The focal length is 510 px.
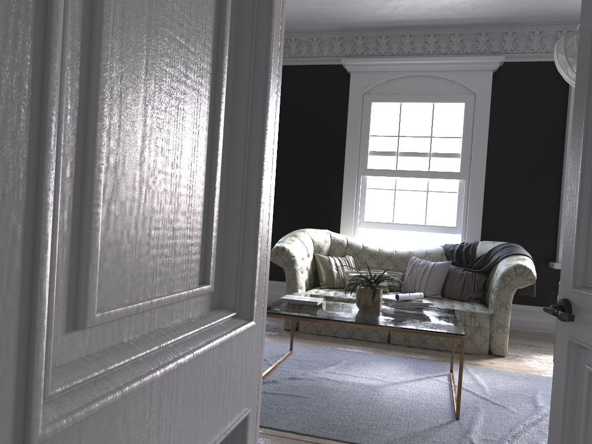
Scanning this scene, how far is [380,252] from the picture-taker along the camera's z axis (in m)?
6.46

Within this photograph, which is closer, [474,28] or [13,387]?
[13,387]

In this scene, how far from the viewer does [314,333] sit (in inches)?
220

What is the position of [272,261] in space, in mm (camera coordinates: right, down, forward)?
(-263, 324, 5766)

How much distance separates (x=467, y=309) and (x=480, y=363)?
2.06ft

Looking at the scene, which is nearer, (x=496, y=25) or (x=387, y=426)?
(x=387, y=426)

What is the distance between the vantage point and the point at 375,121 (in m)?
7.02

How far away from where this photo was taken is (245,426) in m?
0.92

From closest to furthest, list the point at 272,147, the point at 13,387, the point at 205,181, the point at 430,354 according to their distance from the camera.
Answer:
the point at 13,387, the point at 205,181, the point at 272,147, the point at 430,354

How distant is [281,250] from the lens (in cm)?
572

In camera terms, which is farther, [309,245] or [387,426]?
[309,245]

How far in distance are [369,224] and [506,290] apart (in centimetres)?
235

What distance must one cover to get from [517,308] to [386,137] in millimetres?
2820

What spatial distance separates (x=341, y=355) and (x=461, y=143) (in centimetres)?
350

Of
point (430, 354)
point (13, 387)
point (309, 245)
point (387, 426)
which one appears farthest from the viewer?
point (309, 245)

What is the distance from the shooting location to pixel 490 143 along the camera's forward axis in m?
6.72

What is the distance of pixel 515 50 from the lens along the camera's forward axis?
659cm

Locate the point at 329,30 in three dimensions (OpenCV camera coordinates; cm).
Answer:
(46, -281, 715)

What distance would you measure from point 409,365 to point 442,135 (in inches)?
135

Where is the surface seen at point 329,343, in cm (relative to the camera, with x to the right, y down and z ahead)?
(34, 114, 525)

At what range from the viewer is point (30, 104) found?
0.39 metres

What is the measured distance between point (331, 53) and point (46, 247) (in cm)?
730

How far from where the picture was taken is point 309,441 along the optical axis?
9.44ft
